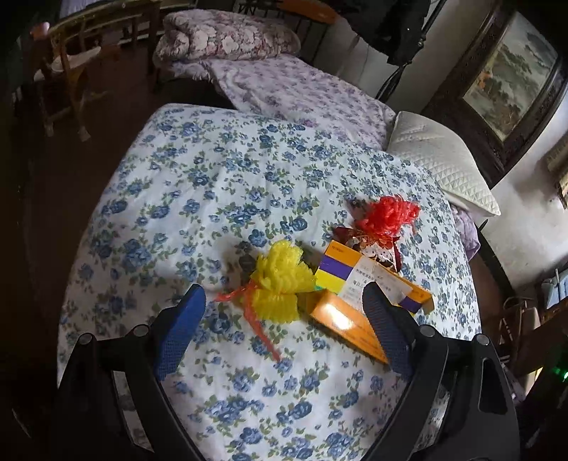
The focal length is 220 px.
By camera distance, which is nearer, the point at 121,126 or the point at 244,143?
the point at 244,143

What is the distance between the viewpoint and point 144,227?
152 millimetres

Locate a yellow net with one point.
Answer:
[280,279]

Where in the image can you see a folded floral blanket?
[227, 35]

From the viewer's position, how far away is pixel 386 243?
181 millimetres

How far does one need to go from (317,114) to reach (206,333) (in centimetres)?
66.2

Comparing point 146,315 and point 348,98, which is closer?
point 146,315

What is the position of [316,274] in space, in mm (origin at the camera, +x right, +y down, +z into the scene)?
(25, 36, 165)

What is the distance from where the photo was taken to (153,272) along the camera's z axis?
0.139 m

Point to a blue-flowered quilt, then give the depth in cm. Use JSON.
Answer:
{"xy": [212, 198], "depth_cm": 18.3}

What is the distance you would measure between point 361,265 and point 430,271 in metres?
0.135

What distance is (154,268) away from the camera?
140 millimetres

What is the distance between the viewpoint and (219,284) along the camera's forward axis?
0.151 meters

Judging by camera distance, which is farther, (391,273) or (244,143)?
(244,143)

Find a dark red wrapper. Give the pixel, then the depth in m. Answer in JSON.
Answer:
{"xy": [369, 244], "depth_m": 0.176}

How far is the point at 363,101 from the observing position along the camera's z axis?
0.928 metres

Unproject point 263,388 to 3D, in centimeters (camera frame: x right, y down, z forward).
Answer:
(-1.4, 11.0, 12.0)

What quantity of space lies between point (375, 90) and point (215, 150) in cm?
136.6

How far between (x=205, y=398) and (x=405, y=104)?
59.14 inches

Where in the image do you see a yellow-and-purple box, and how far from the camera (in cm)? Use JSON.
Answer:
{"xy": [340, 266], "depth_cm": 16.3}

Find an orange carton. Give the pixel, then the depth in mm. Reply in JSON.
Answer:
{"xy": [344, 323], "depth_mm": 137}

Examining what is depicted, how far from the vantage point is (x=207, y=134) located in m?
0.223

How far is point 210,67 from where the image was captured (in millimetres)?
707
